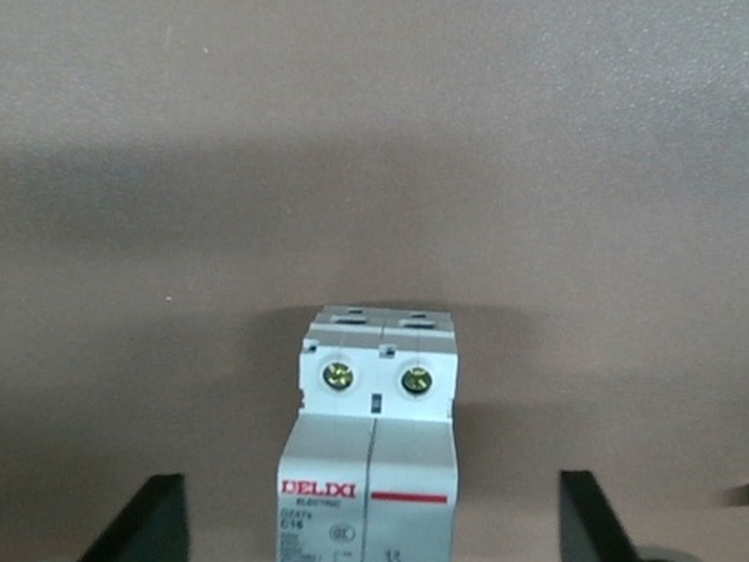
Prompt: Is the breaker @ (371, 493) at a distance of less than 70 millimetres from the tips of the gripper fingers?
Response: Yes.

